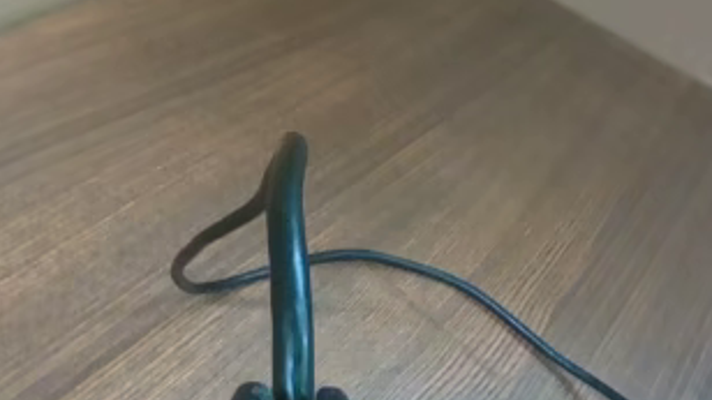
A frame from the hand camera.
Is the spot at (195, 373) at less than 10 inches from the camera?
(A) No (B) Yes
(A) No
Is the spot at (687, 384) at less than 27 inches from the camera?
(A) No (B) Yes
(B) Yes
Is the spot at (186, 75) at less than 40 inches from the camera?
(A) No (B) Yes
(B) Yes
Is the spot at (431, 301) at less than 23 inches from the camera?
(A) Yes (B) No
(A) Yes
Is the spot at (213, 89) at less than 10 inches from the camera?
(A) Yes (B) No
(B) No
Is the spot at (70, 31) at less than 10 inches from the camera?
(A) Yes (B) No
(B) No
